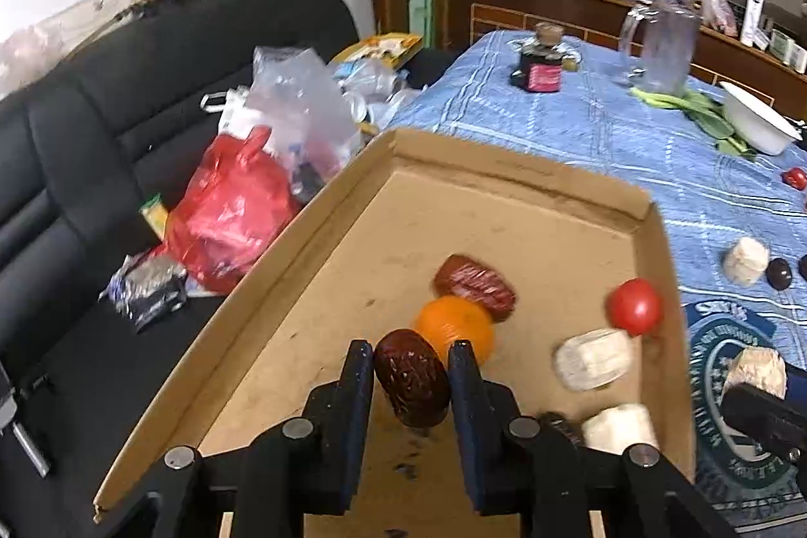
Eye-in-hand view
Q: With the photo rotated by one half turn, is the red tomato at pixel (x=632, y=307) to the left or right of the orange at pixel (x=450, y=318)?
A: Left.
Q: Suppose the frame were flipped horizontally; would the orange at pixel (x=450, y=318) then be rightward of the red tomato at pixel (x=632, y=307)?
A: Yes.
